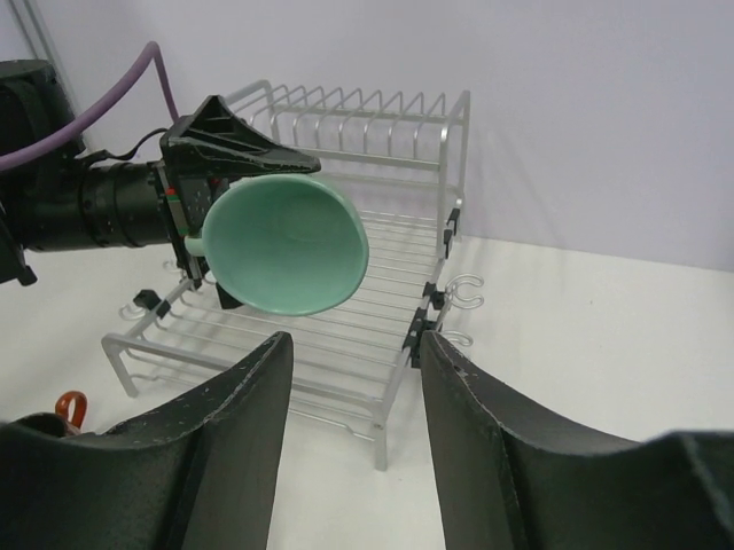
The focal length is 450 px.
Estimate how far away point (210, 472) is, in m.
0.068
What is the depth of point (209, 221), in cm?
24.6
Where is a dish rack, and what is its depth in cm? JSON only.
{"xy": [406, 214], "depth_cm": 75.8}
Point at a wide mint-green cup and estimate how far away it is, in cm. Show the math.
Location: (281, 241)
Edges: (230, 189), (342, 301)
Size in the image = √((342 − 230)² + (301 − 189)²) = 158 px
Physical size ≈ 8.7 cm
Depth = focal length × physical size / size in the image = 450 × 8.7 / 158 = 24.8 cm
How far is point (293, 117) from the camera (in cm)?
68.9
